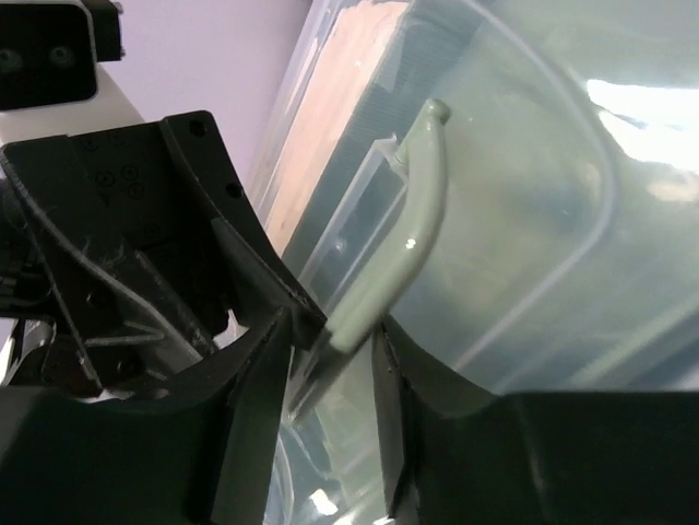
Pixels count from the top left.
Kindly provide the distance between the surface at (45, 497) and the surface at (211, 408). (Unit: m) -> 0.03 metres
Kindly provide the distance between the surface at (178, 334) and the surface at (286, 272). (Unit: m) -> 0.04 metres
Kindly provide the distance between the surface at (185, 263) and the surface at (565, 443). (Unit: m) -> 0.18 metres
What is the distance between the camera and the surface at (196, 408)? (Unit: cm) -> 6 centimetres
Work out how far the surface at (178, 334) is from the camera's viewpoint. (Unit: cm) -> 14 centimetres
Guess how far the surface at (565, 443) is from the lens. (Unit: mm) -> 32 millimetres
